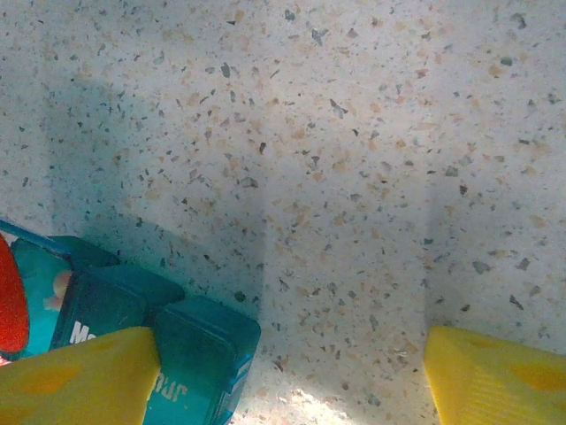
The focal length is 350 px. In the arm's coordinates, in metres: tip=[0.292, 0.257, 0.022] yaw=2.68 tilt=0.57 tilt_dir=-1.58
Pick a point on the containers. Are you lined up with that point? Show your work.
Containers: at (190, 354)
Going straight down, the gripper lands at: (301, 331)
Offset right in the image ≈ -0.025 m
Offset up in the image ≈ -0.003 m
Image right, in the arm's axes = (cos(yaw), sin(yaw)) = (cos(2.68), sin(2.68)) = (-0.895, 0.445)
Image up, in the arm's axes = (-sin(yaw), cos(yaw)) = (-0.445, -0.895)
Move = offset right × image right + offset up × image up = -0.025 × (-0.895, 0.445) + (-0.003) × (-0.445, -0.895) = (0.024, -0.008) m
Target = tip + move = (0.292, 0.257) + (0.024, -0.008) = (0.316, 0.249) m
Length of the move = √(0.024² + (-0.008)²) = 0.025 m
Lined up (within 0.02 m)? 0.025 ≥ 0.02, so no
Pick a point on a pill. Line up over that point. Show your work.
Pill: at (60, 285)
Going straight down, the gripper lands at: (301, 331)
Offset right in the image ≈ -0.070 m
Offset up in the image ≈ 0.015 m
Image right, in the arm's axes = (cos(yaw), sin(yaw)) = (cos(2.68), sin(2.68)) = (-0.895, 0.445)
Image up, in the arm's axes = (-sin(yaw), cos(yaw)) = (-0.445, -0.895)
Move = offset right × image right + offset up × image up = -0.070 × (-0.895, 0.445) + 0.015 × (-0.445, -0.895) = (0.056, -0.045) m
Target = tip + move = (0.292, 0.257) + (0.056, -0.045) = (0.348, 0.212) m
Length of the move = √(0.056² + (-0.045)²) = 0.072 m
Lined up to begin with (within 0.02 m)? 0.072 ≥ 0.02, so no
